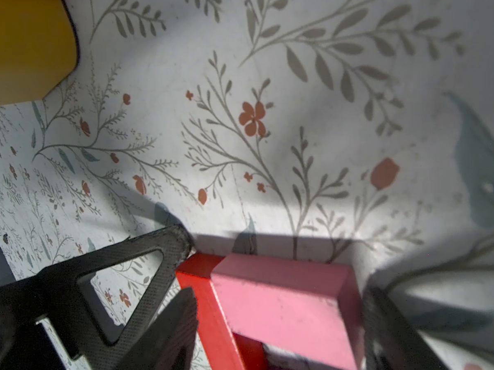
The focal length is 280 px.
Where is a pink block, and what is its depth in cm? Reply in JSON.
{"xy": [291, 303], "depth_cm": 9.6}
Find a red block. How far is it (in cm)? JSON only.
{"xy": [235, 354], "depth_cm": 12.9}
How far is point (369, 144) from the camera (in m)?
0.082
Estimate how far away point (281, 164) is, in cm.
10.1
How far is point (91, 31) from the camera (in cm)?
14.0
